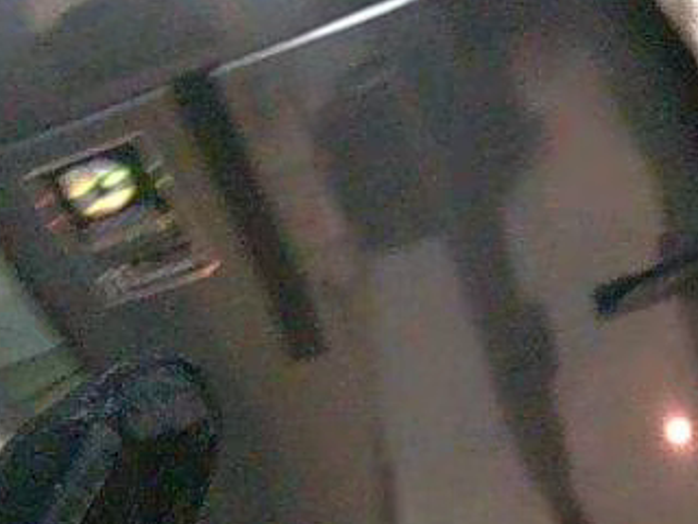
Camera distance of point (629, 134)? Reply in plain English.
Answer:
The estimated depth of point (629, 134) from the camera is 0.321 metres.
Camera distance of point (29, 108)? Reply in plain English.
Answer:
The estimated depth of point (29, 108) from the camera is 0.320 metres.
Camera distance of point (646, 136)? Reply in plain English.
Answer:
The estimated depth of point (646, 136) from the camera is 0.322 metres.
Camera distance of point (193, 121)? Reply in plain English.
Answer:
The estimated depth of point (193, 121) from the camera is 0.320 metres.
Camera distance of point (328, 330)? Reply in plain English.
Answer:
The estimated depth of point (328, 330) from the camera is 0.370 metres.
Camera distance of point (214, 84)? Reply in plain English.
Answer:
The estimated depth of point (214, 84) from the camera is 0.313 metres.
